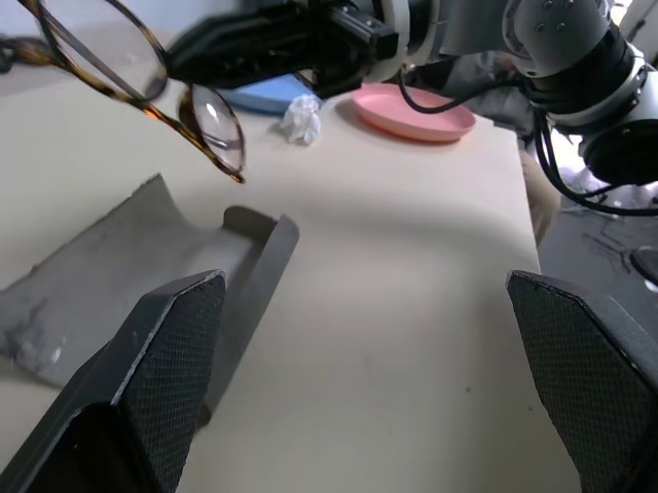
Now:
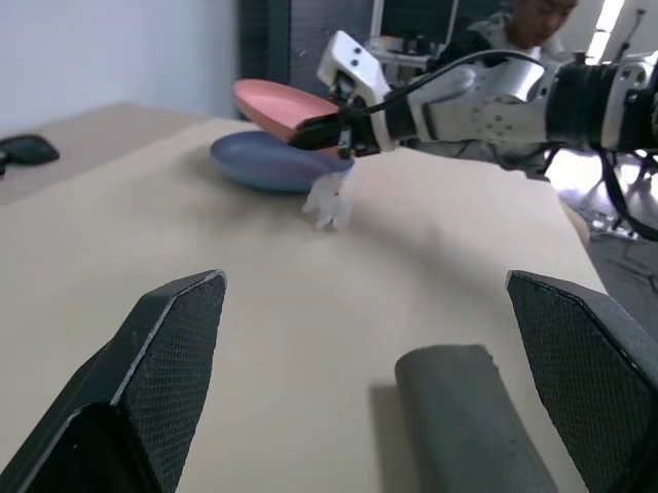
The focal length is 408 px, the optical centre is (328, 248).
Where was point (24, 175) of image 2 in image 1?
[24, 73]
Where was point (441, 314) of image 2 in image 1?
[381, 211]
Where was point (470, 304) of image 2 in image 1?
[408, 207]
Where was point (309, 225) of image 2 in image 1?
[284, 138]
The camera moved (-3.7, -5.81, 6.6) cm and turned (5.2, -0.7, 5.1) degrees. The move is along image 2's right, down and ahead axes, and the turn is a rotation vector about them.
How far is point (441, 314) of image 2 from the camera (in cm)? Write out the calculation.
In image 1: (381, 211)
Lens distortion: small
Corrected for the turn = (381, 211) rotated by (-5.2, 0.7, -5.1) degrees = (384, 243)
Disparity in y = 243 − 314 = -71 px
Pixels from centre = 243 − 248 = -5 px
Depth = (focal length × move down − pixels from centre × move ahead) ÷ disparity = (408 × (-5.81) − (-5) × 6.6) ÷ (-71) = (-2370.48 − (-33)) ÷ (-71) = -2337.48 ÷ (-71) = 32.9 cm
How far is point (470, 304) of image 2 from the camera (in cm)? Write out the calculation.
In image 1: (408, 207)
Lens distortion: small
Corrected for the turn = (408, 207) rotated by (-5.2, 0.7, -5.1) degrees = (410, 237)
Disparity in y = 237 − 304 = -67 px
Pixels from centre = 237 − 248 = -11 px
Depth = (focal length × move down − pixels from centre × move ahead) ÷ disparity = (408 × (-5.81) − (-11) × 6.6) ÷ (-67) = (-2370.48 − (-72.6)) ÷ (-67) = -2297.88 ÷ (-67) = 34.3 cm
